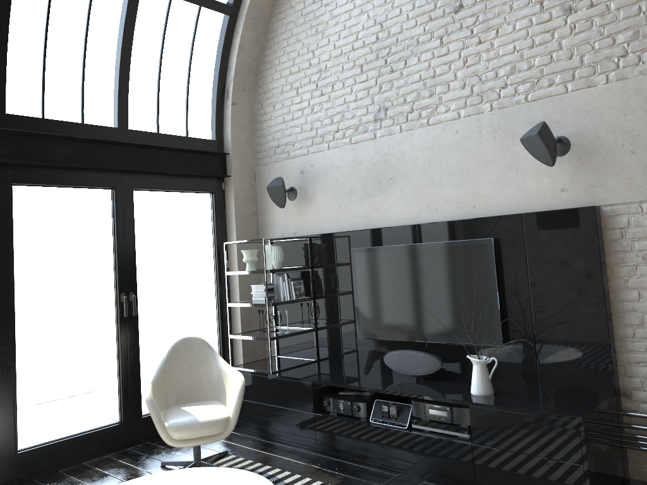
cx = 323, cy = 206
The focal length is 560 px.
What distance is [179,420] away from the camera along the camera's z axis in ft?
12.7

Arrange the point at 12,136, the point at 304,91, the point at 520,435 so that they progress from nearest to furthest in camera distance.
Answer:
the point at 520,435, the point at 12,136, the point at 304,91

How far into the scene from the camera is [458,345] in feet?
13.8

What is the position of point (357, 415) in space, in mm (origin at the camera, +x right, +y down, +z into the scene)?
(256, 1559, 4155)

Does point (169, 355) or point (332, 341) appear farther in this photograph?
point (332, 341)

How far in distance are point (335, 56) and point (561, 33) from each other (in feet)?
6.83

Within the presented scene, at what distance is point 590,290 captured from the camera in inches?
142

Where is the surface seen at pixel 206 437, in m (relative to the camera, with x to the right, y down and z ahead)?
(-0.82, 1.61, 3.89)

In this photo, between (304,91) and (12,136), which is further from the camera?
(304,91)

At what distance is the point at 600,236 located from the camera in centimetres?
360

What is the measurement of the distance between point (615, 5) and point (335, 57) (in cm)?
242

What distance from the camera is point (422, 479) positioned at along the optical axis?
3.72 m

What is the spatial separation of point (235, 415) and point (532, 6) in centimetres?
359

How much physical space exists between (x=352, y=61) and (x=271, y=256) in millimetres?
1941

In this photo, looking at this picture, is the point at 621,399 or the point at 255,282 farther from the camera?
the point at 255,282

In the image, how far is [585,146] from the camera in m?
3.71

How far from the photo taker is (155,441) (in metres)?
4.91

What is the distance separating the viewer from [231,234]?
5740mm

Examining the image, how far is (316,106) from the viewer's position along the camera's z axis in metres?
5.39

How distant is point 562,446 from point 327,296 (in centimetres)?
244

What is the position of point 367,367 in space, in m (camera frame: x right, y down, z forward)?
(0.37, 1.37, 4.75)

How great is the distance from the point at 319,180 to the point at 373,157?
666mm

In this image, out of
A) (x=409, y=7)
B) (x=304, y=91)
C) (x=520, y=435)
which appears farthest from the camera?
(x=304, y=91)
